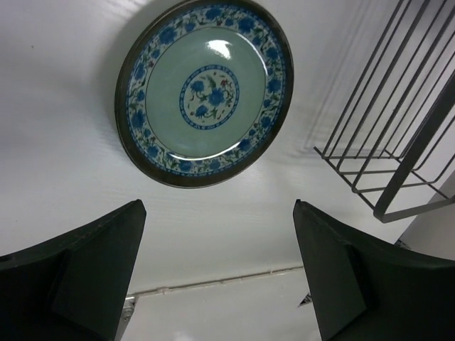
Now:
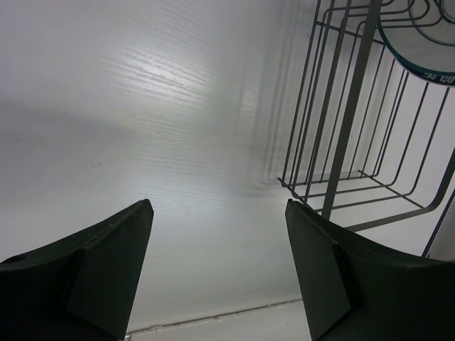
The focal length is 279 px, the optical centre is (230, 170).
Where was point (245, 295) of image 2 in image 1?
[252, 262]
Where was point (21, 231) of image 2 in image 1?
[25, 178]
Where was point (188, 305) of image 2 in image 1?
[197, 269]
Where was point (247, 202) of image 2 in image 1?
[279, 169]
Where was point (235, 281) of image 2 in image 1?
[247, 249]
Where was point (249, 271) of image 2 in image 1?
[262, 239]
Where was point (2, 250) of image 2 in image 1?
[0, 199]
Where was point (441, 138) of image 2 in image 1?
out of view
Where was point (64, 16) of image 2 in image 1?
out of view
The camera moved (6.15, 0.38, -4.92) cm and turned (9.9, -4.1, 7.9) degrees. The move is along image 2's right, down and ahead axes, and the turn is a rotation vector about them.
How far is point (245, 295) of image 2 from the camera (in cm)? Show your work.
In image 1: (252, 262)
Lens distortion: small
Without the rotation = (252, 262) rotated by (-9.9, 4.1, -7.9) degrees = (292, 315)
Parallax in x = 292 - 245 = 47 px
Pixels from centre = 292 - 230 = 62 px
Depth = (focal length * move right - pixels from centre * move ahead) / parallax = (279 * 6.15 - 62 * (-4.92)) / 47 = (1715.85 - (-305.04)) / 47 = 2020.89 / 47 = 43.0 cm
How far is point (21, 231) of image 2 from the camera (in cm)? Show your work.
In image 1: (25, 178)
Lens distortion: small
Without the rotation = (25, 178) rotated by (-9.9, 4.1, -7.9) degrees = (55, 252)
Parallax in x = 55 - 21 = 34 px
Pixels from centre = 55 - 230 = -175 px
Depth = (focal length * move right - pixels from centre * move ahead) / parallax = (279 * 6.15 - (-175) * (-4.92)) / 34 = (1715.85 - 861) / 34 = 854.85 / 34 = 25.1 cm
